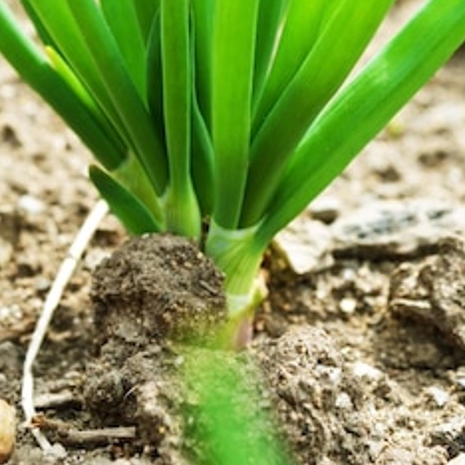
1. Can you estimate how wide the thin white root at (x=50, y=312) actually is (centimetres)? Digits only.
0.3
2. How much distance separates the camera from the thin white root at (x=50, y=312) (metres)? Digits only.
0.615
